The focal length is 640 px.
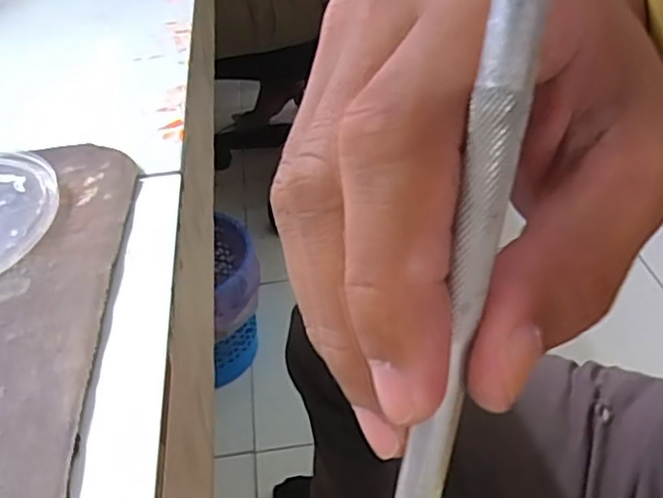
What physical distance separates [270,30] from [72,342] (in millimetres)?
1038

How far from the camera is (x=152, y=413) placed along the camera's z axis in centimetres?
19.0

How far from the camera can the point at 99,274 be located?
0.759 ft

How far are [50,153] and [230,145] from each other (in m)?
1.35

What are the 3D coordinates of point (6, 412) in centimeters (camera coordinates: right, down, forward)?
(-9.7, 4.9, 18.9)

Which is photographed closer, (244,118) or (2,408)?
(2,408)

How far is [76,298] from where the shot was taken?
223mm

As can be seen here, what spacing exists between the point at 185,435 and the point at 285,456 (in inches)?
34.83

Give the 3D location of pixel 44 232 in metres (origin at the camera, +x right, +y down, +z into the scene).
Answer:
(-0.115, -0.007, 0.252)

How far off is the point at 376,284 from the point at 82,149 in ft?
0.81

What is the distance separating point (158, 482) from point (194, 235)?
0.509 ft

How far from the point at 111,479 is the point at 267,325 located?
1.16 meters

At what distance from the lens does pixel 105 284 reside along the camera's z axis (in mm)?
227

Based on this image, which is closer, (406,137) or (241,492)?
(406,137)

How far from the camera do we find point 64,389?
0.19 m

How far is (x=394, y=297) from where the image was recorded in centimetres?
9.5

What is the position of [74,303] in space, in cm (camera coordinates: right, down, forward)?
(-9.0, 1.9, 22.0)

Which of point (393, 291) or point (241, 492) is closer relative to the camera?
point (393, 291)

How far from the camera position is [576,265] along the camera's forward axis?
0.11m

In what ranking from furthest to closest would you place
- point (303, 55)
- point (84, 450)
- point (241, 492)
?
1. point (303, 55)
2. point (241, 492)
3. point (84, 450)

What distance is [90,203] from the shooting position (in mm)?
268

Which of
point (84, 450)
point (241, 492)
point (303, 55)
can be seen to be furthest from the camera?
point (303, 55)

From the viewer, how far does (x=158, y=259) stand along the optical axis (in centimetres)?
24.5
